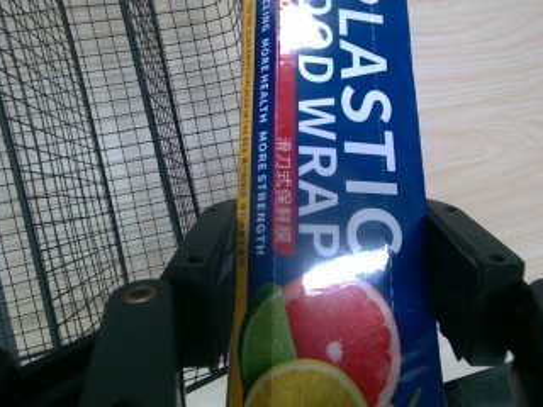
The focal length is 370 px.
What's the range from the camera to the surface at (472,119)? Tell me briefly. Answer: Somewhere near 38 centimetres.
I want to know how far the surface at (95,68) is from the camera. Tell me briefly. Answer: About 33 centimetres.
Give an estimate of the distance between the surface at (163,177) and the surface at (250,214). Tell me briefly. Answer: About 14 centimetres apart.
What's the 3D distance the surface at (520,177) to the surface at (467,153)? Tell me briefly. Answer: 7 centimetres or so.
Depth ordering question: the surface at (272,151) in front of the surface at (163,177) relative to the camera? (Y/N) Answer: Y
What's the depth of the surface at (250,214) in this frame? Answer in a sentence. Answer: The camera is 8 centimetres from the surface at (250,214).
